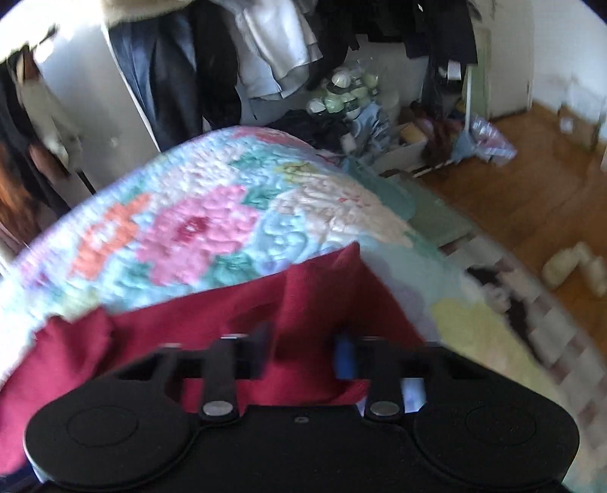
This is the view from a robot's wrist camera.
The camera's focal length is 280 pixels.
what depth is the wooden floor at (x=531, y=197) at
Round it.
98cm
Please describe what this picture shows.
A black gripper is positioned above a bed with a flower-patterned cover and a dark red cloth on it, in a room with hanging clothes and a wooden floor.
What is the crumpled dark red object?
A piece of fabric
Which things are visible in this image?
A black gripper, a red cloth, a floral bed cover, hanging clothes, a checkered mat, pale footwear and a wooden floor are visible.
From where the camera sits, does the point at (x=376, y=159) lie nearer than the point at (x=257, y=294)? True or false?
false
